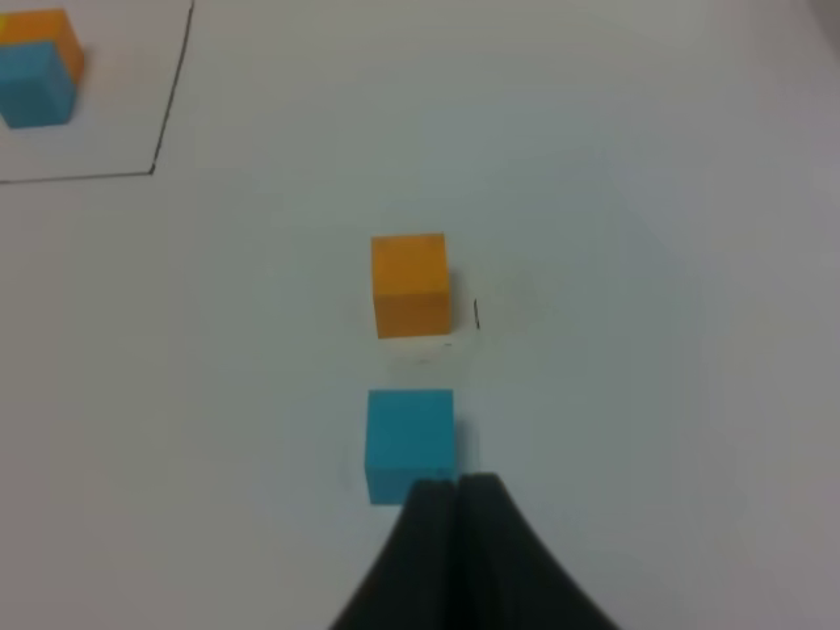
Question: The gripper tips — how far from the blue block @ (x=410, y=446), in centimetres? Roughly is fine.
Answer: About 24 centimetres from the blue block @ (x=410, y=446).

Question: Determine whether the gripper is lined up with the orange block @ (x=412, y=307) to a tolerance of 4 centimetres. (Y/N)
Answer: N

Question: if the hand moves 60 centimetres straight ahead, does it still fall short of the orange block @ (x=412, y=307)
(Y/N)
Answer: N

